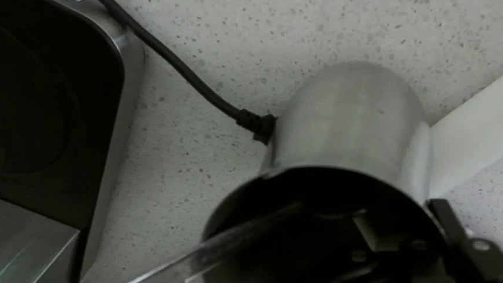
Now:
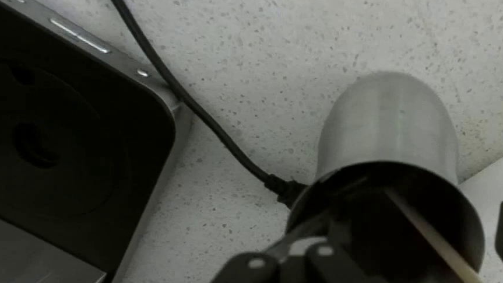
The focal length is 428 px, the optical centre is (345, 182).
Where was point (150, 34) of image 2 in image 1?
out of view
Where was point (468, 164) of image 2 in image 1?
[467, 82]
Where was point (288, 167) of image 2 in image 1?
[262, 100]
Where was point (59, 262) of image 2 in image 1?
[25, 222]
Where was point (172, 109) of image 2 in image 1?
[116, 39]
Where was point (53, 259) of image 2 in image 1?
[19, 219]
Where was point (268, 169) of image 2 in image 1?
[240, 104]
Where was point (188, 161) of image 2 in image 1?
[149, 101]
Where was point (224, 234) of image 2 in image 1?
[203, 180]
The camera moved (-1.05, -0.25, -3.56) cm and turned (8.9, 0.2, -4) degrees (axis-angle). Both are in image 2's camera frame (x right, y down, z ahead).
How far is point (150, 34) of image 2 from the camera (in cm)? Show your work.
Same point in image 1: out of view, so can't triangulate
Depth by eye ≈ 30.1 cm
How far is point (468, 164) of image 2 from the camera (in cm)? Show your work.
Same point in image 1: (467, 82)
Lens distortion: small
With the camera's turn undone = (467, 82) rotated by (-8.9, -0.2, 4) degrees = (467, 159)
Shift in y = 159 − 164 = -5 px, too small to triangulate
Depth by eye ≈ 32.4 cm
